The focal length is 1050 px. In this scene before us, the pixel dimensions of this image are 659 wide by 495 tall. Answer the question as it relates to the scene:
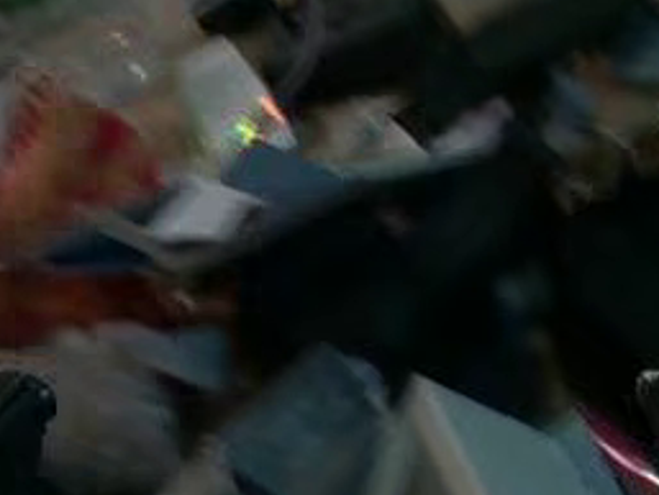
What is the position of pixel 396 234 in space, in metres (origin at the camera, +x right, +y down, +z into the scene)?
(0.017, -0.003, 0.273)

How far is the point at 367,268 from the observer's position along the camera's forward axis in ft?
0.883

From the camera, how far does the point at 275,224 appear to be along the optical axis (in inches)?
9.75

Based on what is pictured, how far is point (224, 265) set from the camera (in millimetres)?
247

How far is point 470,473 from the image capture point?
7.33 inches

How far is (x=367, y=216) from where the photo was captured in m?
0.263

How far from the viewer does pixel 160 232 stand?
25.4cm

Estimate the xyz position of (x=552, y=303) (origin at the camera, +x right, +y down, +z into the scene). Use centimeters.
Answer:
(5.8, 1.5, 27.6)

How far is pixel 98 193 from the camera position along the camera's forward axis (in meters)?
0.274

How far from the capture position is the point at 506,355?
10.63 inches

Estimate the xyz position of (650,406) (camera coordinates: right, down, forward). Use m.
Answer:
(0.033, 0.017, 0.110)

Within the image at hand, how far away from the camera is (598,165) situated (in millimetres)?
300
